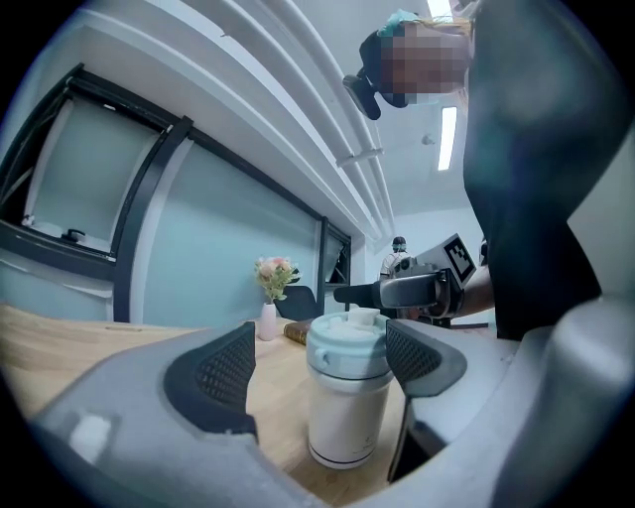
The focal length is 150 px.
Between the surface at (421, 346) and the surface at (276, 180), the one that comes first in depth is the surface at (421, 346).
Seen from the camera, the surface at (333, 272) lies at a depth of 2.58m.
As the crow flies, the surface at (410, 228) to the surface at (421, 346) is 3.57m.
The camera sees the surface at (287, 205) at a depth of 1.46m.
